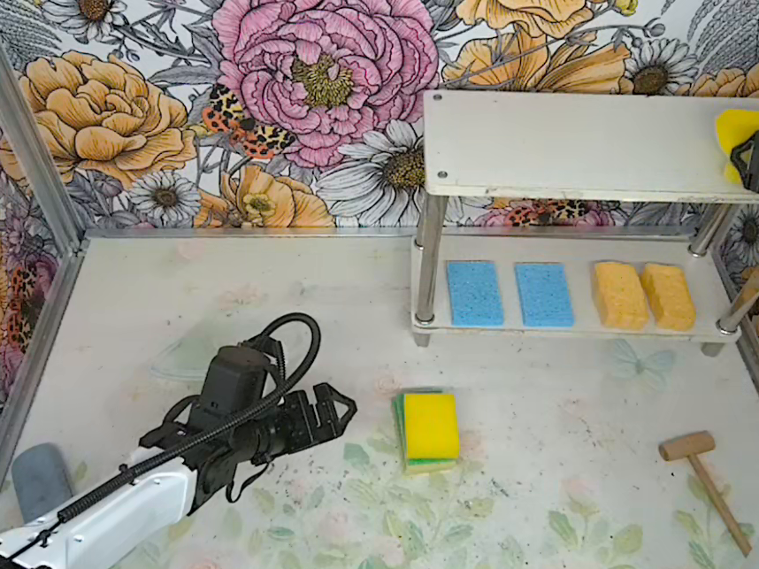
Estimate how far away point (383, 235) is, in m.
1.29
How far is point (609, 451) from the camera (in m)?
0.97
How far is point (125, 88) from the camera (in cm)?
106.8
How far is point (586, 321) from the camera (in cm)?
103.3
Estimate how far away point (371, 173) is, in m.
1.20
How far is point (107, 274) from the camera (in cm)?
120.1
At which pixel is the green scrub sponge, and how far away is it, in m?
(428, 421), 0.918 m
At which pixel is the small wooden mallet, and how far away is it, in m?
(688, 444), 0.946 m
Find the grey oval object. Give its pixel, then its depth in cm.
(40, 481), 89.2 cm
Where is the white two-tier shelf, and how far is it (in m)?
(552, 218), 1.286 m
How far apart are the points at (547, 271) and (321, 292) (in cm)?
37.6
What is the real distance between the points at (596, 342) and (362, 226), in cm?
47.9
